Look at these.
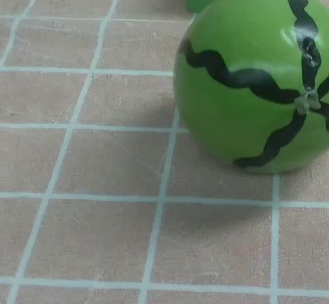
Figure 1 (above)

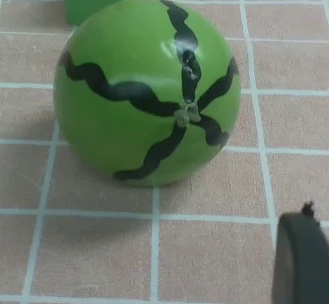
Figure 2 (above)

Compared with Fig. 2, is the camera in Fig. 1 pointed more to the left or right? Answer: Left.
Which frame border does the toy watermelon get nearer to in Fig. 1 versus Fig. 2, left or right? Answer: Right.
